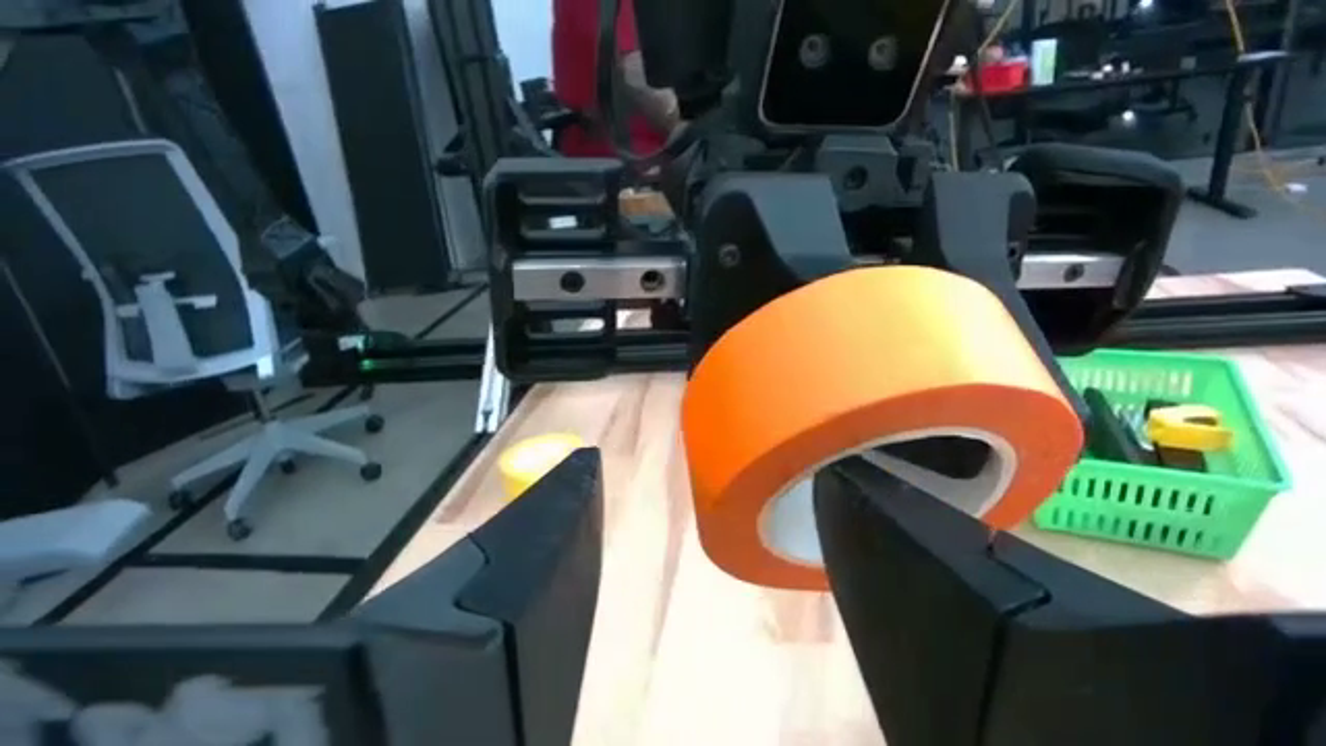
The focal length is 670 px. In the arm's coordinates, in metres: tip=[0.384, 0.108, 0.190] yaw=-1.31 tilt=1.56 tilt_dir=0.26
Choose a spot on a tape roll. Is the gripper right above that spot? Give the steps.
Tape roll: at (885, 359)
Spot straight below the gripper: (727, 503)
Error right in the picture: about 0.025 m
Error up in the picture: about -0.006 m (as if seen from straight overhead; perspective puts the point's pixel above the landing spot)
Picture right, in the arm's axes = (cos(yaw), sin(yaw)) = (cos(-1.31), sin(-1.31)) = (0.258, -0.966)
Picture up, in the arm's axes = (-sin(yaw), cos(yaw)) = (0.966, 0.258)
Move = error right * picture right + error up * picture up = 0.025 * (0.258, -0.966) + (-0.006) * (0.966, 0.258) = (0.001, -0.026) m
Goal = tip + move = (0.384, 0.108) + (0.001, -0.026) = (0.385, 0.082) m
Distance to move = sqrt(0.001^2 + (-0.026)^2) = 0.026 m
Lined up (within 0.02 m)? 0.026 >= 0.02, so no
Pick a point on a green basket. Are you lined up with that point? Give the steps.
Green basket: at (1163, 508)
Spot straight below the gripper: (727, 503)
Error right in the picture: about 0.220 m
Error up in the picture: about 0.195 m
Picture right, in the arm's axes = (cos(yaw), sin(yaw)) = (cos(-1.31), sin(-1.31)) = (0.258, -0.966)
Picture up, in the arm's axes = (-sin(yaw), cos(yaw)) = (0.966, 0.258)
Move = error right * picture right + error up * picture up = 0.220 * (0.258, -0.966) + 0.195 * (0.966, 0.258) = (0.245, -0.162) m
Goal = tip + move = (0.384, 0.108) + (0.245, -0.162) = (0.629, -0.054) m
Distance to move = sqrt(0.245^2 + (-0.162)^2) = 0.294 m
Lined up (within 0.02 m)? 0.294 >= 0.02, so no
